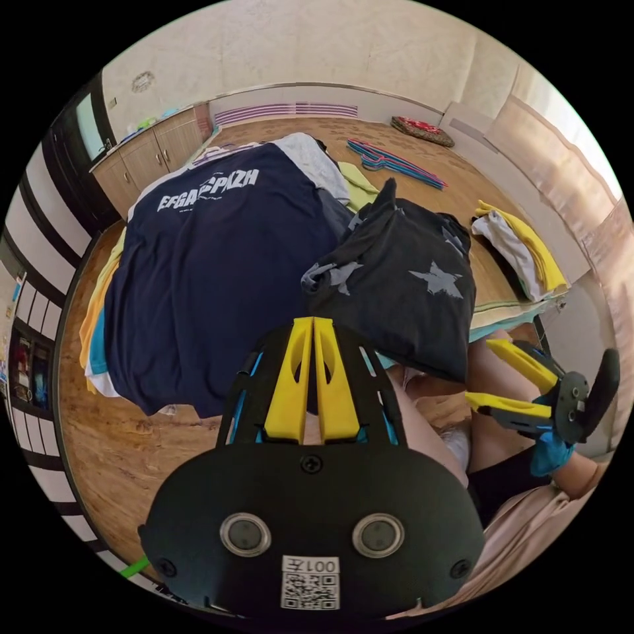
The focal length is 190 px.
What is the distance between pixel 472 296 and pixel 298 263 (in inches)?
10.95

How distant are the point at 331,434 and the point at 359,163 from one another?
0.80 m

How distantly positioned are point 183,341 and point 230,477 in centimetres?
24.7

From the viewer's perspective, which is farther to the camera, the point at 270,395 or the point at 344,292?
the point at 344,292

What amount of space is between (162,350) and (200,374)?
7.6cm

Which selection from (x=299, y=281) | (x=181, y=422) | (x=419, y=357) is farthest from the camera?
(x=181, y=422)

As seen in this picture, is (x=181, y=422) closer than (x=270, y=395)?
No

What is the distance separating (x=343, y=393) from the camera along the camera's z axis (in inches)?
2.97

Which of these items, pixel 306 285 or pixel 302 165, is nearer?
pixel 306 285

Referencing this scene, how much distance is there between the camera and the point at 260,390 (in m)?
0.07

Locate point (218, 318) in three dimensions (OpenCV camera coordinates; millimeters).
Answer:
(-138, -4, 230)

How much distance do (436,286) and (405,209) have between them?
180 millimetres

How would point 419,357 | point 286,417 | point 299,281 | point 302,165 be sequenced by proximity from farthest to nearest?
point 302,165, point 299,281, point 419,357, point 286,417

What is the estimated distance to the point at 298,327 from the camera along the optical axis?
0.367ft

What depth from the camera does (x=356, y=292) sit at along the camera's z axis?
0.758 feet

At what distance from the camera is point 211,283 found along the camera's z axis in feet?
0.76

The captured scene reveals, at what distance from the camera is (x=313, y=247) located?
10.99 inches

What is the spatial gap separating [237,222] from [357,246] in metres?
0.20

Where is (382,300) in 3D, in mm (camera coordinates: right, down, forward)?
(79, -26, 228)

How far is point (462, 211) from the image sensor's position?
47.9 cm

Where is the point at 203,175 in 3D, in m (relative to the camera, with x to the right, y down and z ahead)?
(-0.302, -0.378, 0.334)

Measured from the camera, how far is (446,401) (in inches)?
29.13

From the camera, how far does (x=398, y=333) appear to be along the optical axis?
0.21 m
